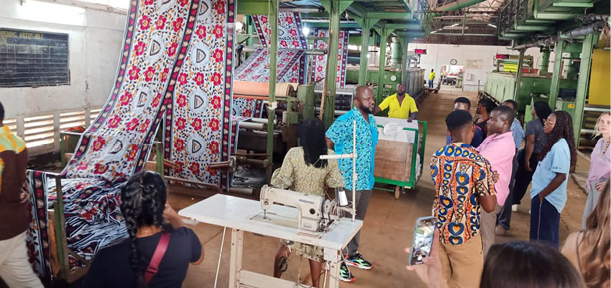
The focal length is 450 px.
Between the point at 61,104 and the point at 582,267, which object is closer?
the point at 582,267

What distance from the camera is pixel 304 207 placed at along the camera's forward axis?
103 inches

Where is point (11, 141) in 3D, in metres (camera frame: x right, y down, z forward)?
(-1.67, -0.01, 2.54)

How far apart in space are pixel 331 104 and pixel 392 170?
1587mm

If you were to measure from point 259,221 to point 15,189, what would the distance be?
4.63 feet

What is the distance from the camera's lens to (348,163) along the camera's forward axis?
3586 millimetres

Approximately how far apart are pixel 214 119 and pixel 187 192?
38.0 inches

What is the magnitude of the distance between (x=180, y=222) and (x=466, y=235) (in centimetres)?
161

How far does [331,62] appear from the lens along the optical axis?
6.45 metres

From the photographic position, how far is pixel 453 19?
20.6 metres

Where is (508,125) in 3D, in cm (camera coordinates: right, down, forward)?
(158, -14, 348)

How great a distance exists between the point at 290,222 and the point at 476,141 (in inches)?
96.4

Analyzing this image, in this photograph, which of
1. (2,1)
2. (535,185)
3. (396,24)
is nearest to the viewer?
(535,185)

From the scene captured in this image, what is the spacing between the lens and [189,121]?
5598mm

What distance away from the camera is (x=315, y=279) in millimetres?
3156

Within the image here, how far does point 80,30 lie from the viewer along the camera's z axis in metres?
6.78

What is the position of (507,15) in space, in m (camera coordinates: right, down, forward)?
(6.54, -4.15, 14.44)

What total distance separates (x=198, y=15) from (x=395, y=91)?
7.20 meters

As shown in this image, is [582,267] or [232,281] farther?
[232,281]

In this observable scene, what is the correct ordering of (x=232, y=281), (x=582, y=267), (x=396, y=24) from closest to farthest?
(x=582, y=267)
(x=232, y=281)
(x=396, y=24)

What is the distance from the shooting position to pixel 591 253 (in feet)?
5.08

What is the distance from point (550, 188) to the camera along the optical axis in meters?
3.54

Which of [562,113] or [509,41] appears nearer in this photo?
[562,113]
